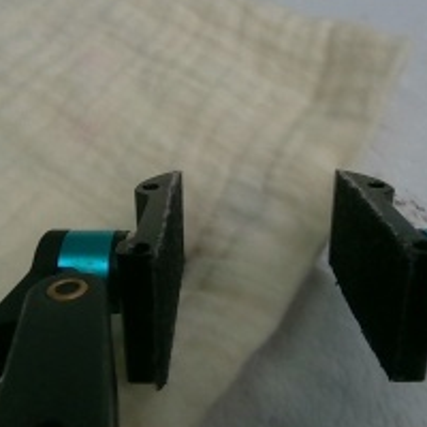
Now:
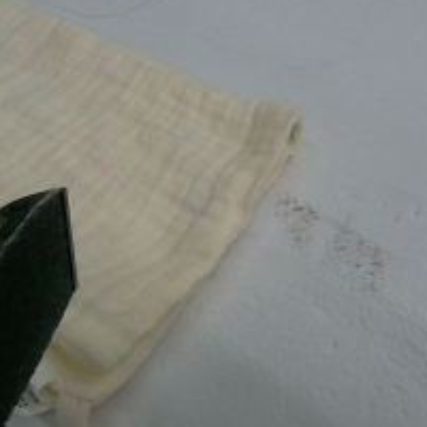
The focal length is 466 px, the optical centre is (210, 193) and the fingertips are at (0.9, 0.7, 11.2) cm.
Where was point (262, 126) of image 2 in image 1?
[344, 67]
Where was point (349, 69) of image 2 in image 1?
out of view
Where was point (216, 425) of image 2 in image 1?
out of view
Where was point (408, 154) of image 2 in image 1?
out of view
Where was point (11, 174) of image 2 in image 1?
out of view
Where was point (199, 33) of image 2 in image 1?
out of view
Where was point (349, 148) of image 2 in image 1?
out of view
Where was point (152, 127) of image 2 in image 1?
[164, 62]
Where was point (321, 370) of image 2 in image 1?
out of view
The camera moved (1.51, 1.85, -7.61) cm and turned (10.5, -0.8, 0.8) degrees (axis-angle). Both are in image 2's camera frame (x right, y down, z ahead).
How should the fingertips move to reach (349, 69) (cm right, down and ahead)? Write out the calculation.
In image 1: out of view, so can't triangulate
Depth by eye ≈ 25.9 cm
Right of the camera = (x - centre x) * depth / focal length = (349 - 210) * 25.9 / 466 = 7.7 cm
Down from the camera = (y - centre y) * depth / focal length = (69 - 193) * 25.9 / 466 = -6.9 cm
Offset = (right, down, depth) - fingertips = (7.7, -6.9, 25.9) - (0.9, 0.7, 11.2) = (6.8, -7.6, 14.7) cm
Between the fingers? no
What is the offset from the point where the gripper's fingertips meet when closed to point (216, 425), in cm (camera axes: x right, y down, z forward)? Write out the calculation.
In image 1: out of view, so can't triangulate
Depth by eye ≈ 13.7 cm
Right of the camera = (x - centre x) * depth / focal length = (216 - 210) * 13.7 / 466 = 0.2 cm
Down from the camera = (y - centre y) * depth / focal length = (425 - 193) * 13.7 / 466 = 6.8 cm
Offset = (right, down, depth) - fingertips = (0.2, 6.8, 13.7) - (0.9, 0.7, 11.2) = (-0.7, 6.1, 2.5) cm
Between the fingers? no
